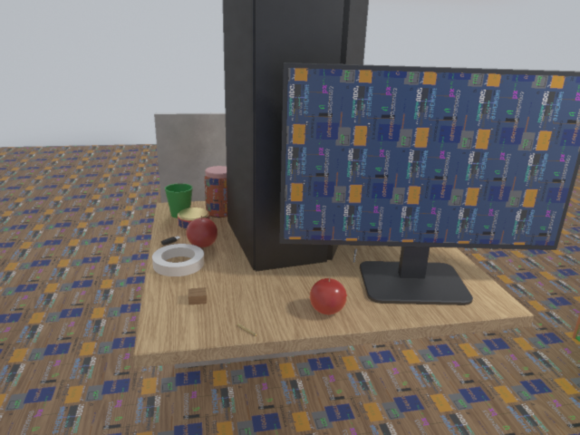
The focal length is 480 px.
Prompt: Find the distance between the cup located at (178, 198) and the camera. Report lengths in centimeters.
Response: The camera is 132.7 cm from the cup located at (178, 198).

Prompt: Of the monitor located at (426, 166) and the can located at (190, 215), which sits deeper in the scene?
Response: It would be the can.

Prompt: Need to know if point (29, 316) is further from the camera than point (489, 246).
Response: Yes.

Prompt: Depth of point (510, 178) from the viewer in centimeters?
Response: 96.3 cm from the camera.

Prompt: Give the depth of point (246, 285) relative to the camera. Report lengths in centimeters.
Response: Maybe 103.1 cm.

